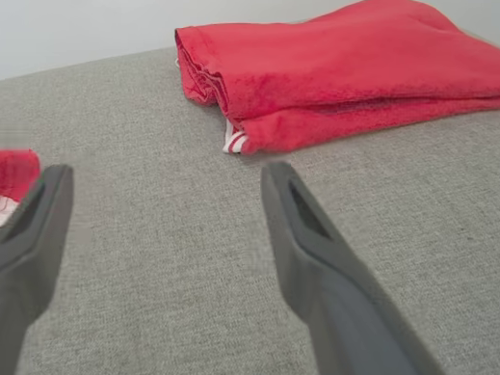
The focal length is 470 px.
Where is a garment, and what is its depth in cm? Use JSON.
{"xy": [369, 68], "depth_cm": 27.8}
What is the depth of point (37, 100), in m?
0.377
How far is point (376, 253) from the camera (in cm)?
20.8
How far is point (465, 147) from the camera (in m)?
0.259
